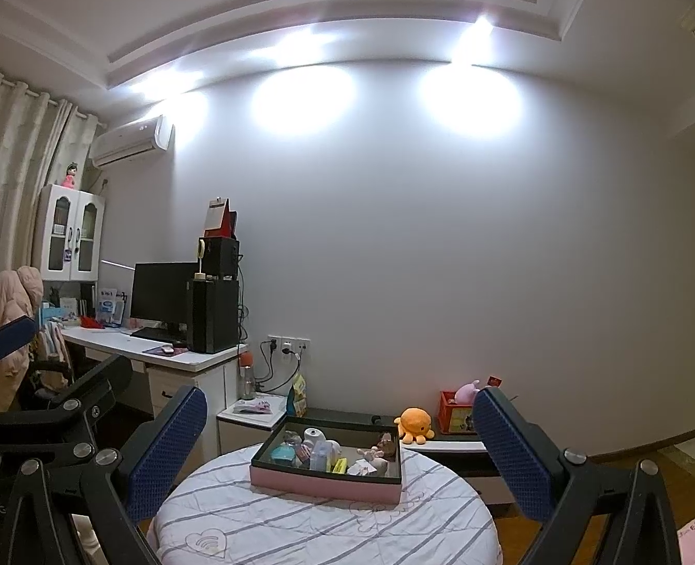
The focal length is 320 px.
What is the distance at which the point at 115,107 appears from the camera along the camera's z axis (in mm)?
1915

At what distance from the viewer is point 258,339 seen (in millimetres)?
1759

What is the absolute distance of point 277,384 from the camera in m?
1.72

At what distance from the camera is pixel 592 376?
1.46 metres

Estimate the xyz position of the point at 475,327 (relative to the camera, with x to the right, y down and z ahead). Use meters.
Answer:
(0.682, 0.231, 1.596)

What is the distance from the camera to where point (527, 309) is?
1.55 metres

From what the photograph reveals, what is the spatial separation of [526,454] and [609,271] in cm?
210.2

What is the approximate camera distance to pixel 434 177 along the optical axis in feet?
5.43

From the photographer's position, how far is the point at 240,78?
187.8 centimetres

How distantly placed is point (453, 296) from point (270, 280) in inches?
39.30

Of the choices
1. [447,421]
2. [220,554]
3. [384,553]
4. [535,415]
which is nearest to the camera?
[220,554]

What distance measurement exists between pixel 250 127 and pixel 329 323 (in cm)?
134.7

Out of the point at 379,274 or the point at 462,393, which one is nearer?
the point at 462,393

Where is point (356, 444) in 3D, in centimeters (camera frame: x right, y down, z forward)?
(2.3, 38.5, 69.6)

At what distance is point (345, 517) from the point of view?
427 millimetres

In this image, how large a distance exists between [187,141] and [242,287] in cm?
118.0

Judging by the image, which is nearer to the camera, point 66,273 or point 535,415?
point 535,415

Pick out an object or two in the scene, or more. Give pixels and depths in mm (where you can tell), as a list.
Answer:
- white desk (124,346): 1385 mm
- orange plush (413,422): 1328 mm
- round table (323,539): 367 mm
- white roll (313,435)
- red crate (455,412): 1383 mm
- pink-sided box (325,484): 483 mm
